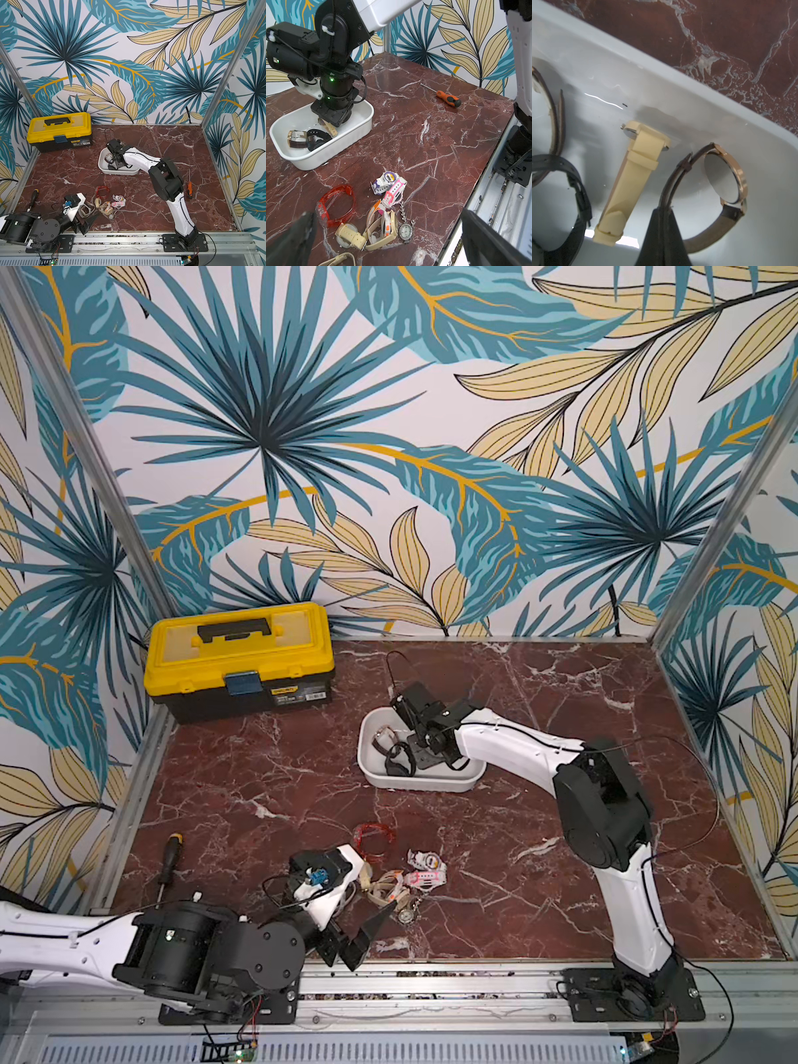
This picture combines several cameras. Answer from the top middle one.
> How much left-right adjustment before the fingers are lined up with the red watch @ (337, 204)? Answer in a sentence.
I need to move sideways to line up with the red watch @ (337, 204), and the move is 10.8cm to the left.
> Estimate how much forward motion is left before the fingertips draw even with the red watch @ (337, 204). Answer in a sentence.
Counting only the direction the gripper points, the red watch @ (337, 204) is ahead of the jaw tips by 15.3cm.
